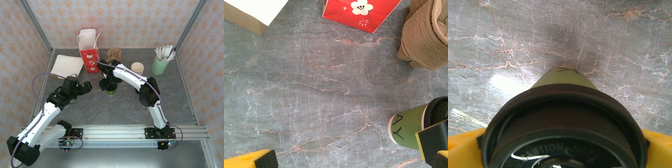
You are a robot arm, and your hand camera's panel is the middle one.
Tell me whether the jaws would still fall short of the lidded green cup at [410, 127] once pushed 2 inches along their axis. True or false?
true
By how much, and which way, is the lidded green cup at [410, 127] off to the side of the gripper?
3.4 inches to the right, more or less.
